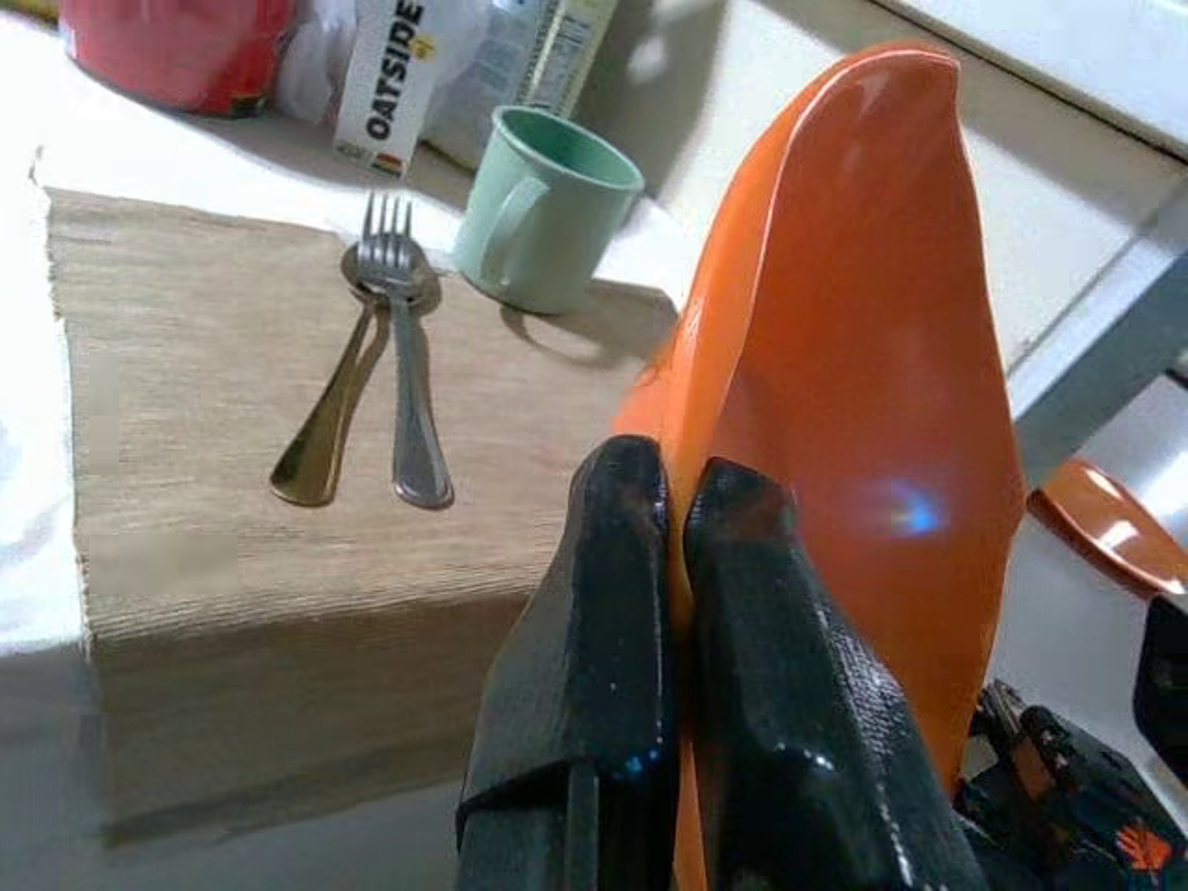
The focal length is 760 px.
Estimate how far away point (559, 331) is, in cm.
40.6
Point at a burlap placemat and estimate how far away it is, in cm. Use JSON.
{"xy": [244, 466], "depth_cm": 24.3}
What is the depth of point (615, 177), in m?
0.412
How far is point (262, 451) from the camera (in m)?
0.251
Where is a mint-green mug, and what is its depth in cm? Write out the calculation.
Location: (541, 231)
Edges: (474, 181), (605, 247)
Apparent size = √((605 − 474)² + (247 − 181)²) = 147 px
Physical size ≈ 7.4 cm
Depth = focal length × physical size ÷ apparent size = 760 × 7.4 ÷ 147 = 38.3 cm
